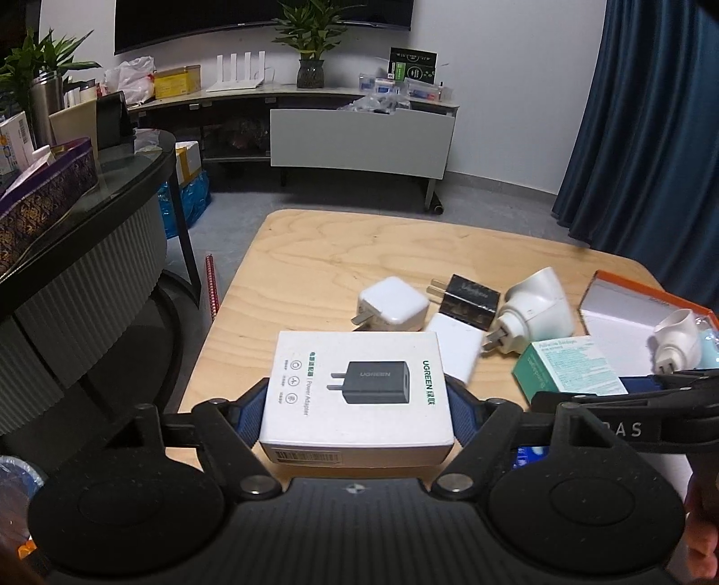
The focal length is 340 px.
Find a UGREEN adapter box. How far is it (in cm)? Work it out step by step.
Location: (357, 389)
Endpoints: (266, 399), (447, 400)
Apparent size = sqrt((447 - 266)^2 + (400 - 399)^2) = 181 px
Real size: about 7.2 cm
Distance = focal length * real size / apparent size = 340 * 7.2 / 181 = 13.5 cm
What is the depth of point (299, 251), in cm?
31.6
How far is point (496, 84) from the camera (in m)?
1.180
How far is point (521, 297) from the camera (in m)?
0.227
